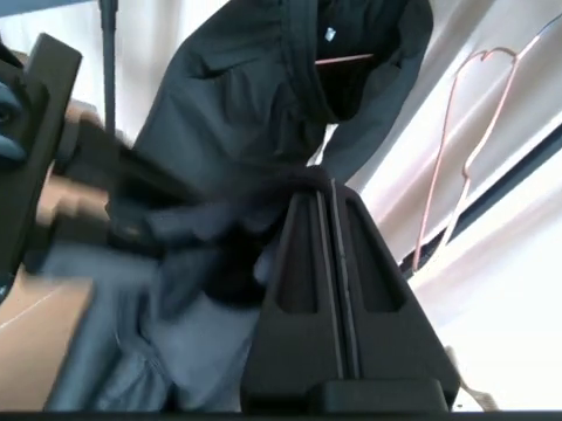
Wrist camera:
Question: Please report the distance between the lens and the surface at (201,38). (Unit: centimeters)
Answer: 38.5 cm.

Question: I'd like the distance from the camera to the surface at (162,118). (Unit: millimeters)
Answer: 435 mm.

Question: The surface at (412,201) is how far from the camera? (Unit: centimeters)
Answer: 88.0 cm from the camera.

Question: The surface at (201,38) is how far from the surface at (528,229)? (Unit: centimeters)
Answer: About 70.9 cm apart.

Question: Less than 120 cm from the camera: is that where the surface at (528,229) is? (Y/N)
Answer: Y

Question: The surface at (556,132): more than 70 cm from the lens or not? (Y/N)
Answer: N

